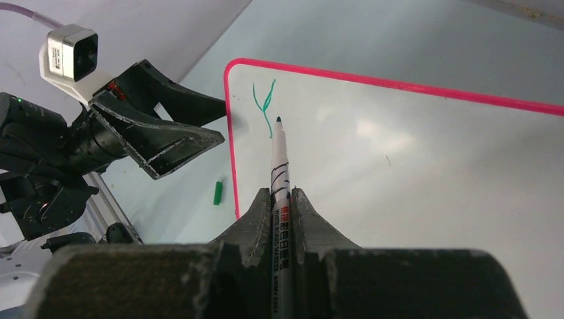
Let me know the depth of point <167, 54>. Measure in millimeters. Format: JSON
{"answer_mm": 658}
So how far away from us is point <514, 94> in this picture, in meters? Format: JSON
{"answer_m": 0.410}
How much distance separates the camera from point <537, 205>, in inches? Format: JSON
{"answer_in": 8.4}
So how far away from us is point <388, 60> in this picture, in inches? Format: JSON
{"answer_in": 19.6}
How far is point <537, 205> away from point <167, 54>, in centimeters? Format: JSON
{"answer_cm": 69.9}
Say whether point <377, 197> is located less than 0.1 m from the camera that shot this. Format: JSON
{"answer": false}
